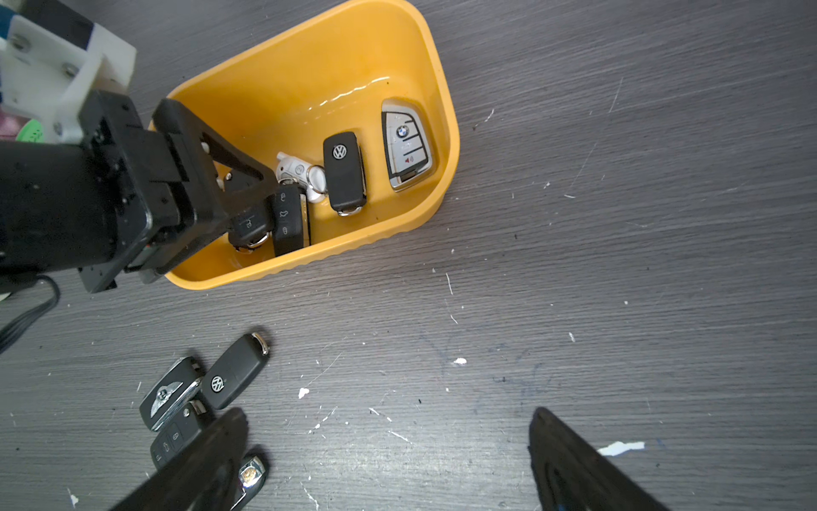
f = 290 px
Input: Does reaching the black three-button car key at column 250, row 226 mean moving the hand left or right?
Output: Left.
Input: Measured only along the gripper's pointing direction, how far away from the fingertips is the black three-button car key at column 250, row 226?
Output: Approx. 16.3 centimetres.
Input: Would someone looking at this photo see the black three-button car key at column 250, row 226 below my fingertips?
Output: No.
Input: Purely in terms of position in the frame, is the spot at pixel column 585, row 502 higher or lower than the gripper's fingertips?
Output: Lower.
